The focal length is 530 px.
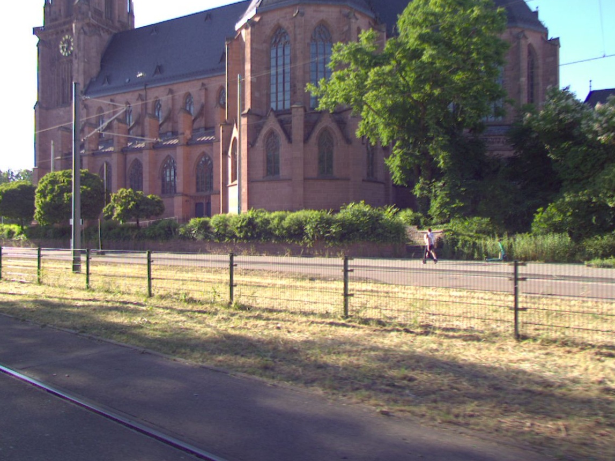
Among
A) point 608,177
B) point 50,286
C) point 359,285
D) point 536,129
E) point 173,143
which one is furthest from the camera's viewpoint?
point 173,143

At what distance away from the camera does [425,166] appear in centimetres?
3835

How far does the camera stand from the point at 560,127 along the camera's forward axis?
1337 inches

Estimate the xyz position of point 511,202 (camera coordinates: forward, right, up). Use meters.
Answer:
(35.32, 12.42, 1.67)

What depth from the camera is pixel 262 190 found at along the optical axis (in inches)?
1778

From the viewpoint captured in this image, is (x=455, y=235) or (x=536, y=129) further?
(x=536, y=129)

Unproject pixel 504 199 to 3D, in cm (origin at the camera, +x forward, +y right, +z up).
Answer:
(3609, 1226, 192)

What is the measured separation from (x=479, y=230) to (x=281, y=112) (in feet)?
64.4

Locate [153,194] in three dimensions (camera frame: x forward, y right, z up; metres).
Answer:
(45.79, -13.56, 3.06)

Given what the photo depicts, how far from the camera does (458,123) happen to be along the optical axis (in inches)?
1574

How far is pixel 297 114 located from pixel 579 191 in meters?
20.9

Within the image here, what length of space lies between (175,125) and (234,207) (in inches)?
1230

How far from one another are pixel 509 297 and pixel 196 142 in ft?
179

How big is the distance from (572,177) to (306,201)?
15.4m

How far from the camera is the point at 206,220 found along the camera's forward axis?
4109 centimetres

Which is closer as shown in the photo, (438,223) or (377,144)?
(438,223)

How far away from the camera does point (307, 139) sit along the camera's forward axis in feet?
145

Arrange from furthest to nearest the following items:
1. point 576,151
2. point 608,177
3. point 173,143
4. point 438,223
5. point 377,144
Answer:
point 173,143
point 377,144
point 438,223
point 576,151
point 608,177

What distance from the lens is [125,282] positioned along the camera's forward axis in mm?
10355

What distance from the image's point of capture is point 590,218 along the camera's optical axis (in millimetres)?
31481

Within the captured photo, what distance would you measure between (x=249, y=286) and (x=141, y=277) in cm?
278

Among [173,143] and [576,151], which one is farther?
[173,143]

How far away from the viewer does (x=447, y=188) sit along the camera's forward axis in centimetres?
3574
